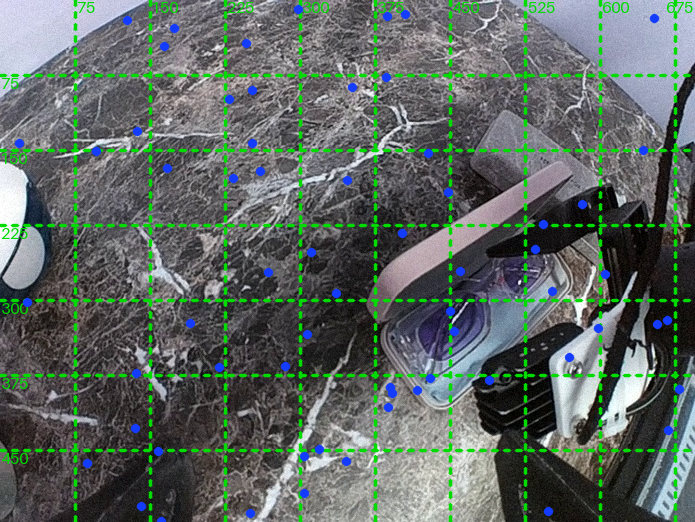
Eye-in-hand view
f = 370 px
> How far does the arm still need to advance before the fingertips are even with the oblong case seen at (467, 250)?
11.3 centimetres more.
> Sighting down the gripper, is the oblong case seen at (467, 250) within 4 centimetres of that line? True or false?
False.
